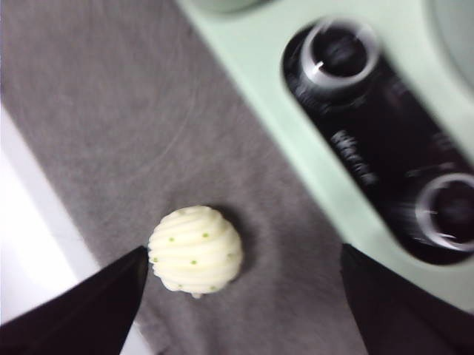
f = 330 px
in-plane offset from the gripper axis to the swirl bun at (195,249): left 2.8 centimeters, down 3.6 centimeters
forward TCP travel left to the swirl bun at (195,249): 5.8 centimeters
